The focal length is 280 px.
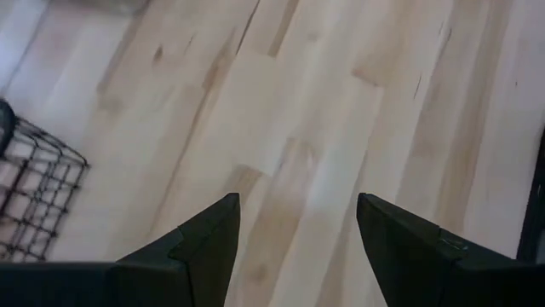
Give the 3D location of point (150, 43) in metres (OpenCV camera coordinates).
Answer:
(-0.145, -0.131, 0.318)

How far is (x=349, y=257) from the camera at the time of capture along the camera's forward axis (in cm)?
29.0

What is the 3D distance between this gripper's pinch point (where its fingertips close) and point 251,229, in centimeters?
19.4

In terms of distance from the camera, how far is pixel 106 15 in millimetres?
321

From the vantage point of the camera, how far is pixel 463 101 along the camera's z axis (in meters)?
0.32

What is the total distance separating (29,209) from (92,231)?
0.07 m

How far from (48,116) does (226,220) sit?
0.33 meters

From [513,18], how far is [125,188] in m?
0.50

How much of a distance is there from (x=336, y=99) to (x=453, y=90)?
140 millimetres

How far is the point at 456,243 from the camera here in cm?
6.6

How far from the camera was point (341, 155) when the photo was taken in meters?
0.31

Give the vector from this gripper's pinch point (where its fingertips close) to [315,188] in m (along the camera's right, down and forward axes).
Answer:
(0.034, 0.016, 0.190)

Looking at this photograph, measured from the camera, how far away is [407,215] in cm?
8.5

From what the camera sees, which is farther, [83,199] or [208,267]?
[83,199]

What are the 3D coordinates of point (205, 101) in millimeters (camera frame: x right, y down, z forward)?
(-78, -61, 310)

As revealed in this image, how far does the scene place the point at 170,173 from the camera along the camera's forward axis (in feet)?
0.97

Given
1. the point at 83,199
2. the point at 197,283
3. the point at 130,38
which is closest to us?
the point at 197,283

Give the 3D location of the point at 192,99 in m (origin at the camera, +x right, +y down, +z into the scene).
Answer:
(-0.093, -0.064, 0.310)

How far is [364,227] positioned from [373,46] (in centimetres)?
28.9

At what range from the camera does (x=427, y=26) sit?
333 mm

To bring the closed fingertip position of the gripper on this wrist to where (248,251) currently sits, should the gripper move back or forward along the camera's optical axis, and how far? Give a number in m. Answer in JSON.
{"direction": "forward", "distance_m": 0.178}

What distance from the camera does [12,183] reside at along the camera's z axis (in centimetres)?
28.8

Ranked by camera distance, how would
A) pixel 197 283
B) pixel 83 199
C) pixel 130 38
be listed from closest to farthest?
pixel 197 283
pixel 83 199
pixel 130 38

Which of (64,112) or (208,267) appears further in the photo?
(64,112)

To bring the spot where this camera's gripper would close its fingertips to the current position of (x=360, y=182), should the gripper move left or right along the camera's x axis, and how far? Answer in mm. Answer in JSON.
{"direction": "right", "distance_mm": 84}

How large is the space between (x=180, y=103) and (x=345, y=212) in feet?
0.72

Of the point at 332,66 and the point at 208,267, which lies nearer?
the point at 208,267
